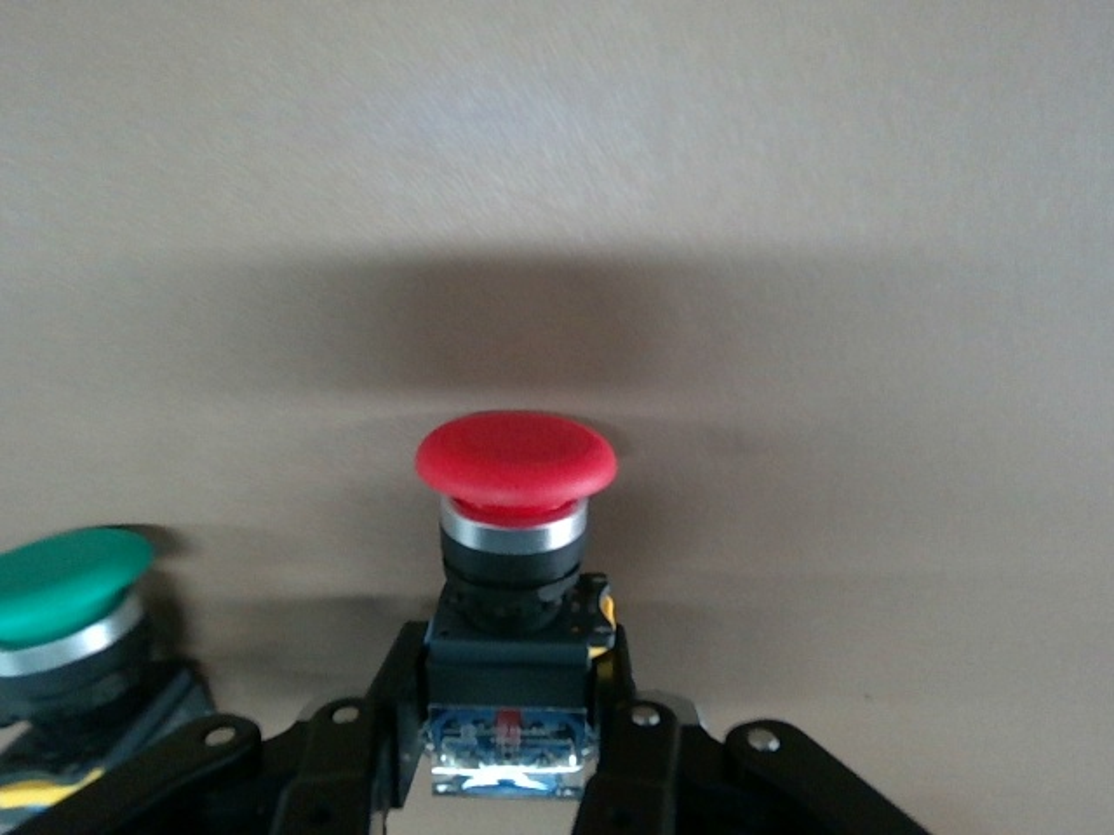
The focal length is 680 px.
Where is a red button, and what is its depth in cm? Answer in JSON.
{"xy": [516, 468], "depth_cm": 12.1}
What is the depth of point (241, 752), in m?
0.106
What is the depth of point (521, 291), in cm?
14.3
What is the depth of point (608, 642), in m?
0.136
